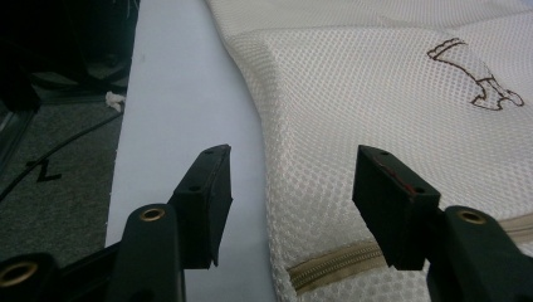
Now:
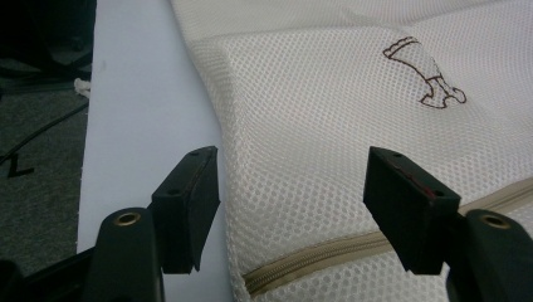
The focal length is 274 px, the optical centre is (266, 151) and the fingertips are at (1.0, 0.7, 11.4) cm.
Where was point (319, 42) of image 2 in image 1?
[361, 39]
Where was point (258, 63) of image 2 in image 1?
[300, 57]
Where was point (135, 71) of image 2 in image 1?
[173, 64]
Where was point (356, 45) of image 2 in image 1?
[399, 45]
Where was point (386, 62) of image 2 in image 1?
[431, 63]
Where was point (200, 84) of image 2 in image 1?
[239, 78]
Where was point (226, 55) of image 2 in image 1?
[268, 47]
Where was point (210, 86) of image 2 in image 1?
[250, 77]
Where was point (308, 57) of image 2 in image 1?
[350, 53]
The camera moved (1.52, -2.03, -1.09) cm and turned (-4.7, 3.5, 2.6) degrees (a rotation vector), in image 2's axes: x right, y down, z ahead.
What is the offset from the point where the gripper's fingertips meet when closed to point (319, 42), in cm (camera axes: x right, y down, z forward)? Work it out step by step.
Match in image 1: (361, 39)
Lens distortion: small
With the camera's turn undone = (361, 39) rotated by (4.7, -3.5, -2.6) degrees = (340, 10)
Shift in y = 10 - 42 = -32 px
Pixels from centre = 10 - 151 = -141 px
Depth = (focal length · move down - pixels from centre · move ahead) / shift = (274 · (-2.03) - (-141) · (-1.09)) / (-32) = (-556.22 - 153.69) / (-32) = -709.91 / (-32) = 22.2 cm
Right of the camera = (x - centre x) · depth / focal length = (319 - 266) · 22.2 / 274 = 4.3 cm
Down from the camera = (y - centre y) · depth / focal length = (42 - 151) · 22.2 / 274 = -8.8 cm
From the fingertips = (right, down, depth) - fingertips = (4.3, -8.8, 22.2) - (1.0, 0.7, 11.4) = (3.3, -9.5, 10.8) cm
If I closed now, would that point be between the fingertips? no
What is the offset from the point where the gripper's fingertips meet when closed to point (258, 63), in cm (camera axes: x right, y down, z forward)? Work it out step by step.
Match in image 1: (300, 57)
Lens distortion: small
With the camera's turn undone = (300, 57) rotated by (4.7, -3.5, -2.6) degrees = (279, 31)
Shift in y = 31 - 63 = -32 px
Pixels from centre = 31 - 151 = -120 px
Depth = (focal length · move down - pixels from centre · move ahead) / shift = (274 · (-2.03) - (-120) · (-1.09)) / (-32) = (-556.22 - 130.8) / (-32) = -687.02 / (-32) = 21.5 cm
Right of the camera = (x - centre x) · depth / focal length = (258 - 266) · 21.5 / 274 = -0.6 cm
Down from the camera = (y - centre y) · depth / focal length = (63 - 151) · 21.5 / 274 = -6.9 cm
From the fingertips = (right, down, depth) - fingertips = (-0.6, -6.9, 21.5) - (1.0, 0.7, 11.4) = (-1.6, -7.6, 10.1) cm
If I closed now, would that point be between the fingertips? no
